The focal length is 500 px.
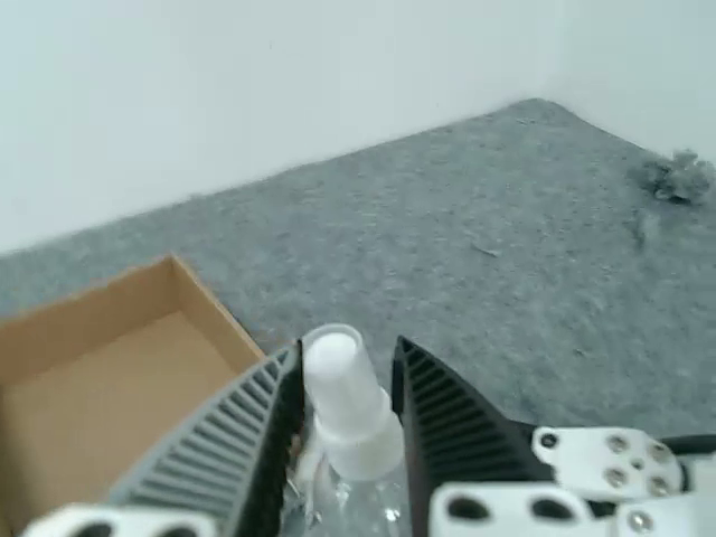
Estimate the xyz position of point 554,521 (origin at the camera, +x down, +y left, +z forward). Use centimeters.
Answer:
(3.5, -2.7, 7.0)

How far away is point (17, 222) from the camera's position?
16.49 inches

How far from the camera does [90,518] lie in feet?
0.223

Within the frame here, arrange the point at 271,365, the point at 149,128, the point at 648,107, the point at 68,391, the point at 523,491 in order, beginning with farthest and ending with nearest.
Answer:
the point at 648,107
the point at 149,128
the point at 68,391
the point at 271,365
the point at 523,491

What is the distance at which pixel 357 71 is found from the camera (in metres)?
0.537

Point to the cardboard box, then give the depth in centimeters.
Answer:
(102, 314), 34.4 centimeters

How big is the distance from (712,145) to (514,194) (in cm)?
25.9

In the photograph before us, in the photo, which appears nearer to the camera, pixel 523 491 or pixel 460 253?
pixel 523 491

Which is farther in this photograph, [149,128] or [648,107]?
[648,107]

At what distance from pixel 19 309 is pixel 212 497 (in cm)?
38.1

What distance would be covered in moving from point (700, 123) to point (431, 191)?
13.38 inches

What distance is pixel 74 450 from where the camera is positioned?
29.7 centimetres

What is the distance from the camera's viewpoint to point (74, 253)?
0.431m

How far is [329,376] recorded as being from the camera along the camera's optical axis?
121 mm

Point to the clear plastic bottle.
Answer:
[358, 505]

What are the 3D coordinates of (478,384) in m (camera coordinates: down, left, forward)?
(0.079, -0.085, 0.352)

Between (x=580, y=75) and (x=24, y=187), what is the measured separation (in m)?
0.670

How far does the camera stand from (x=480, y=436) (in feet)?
0.303

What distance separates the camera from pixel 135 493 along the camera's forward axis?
0.077 metres
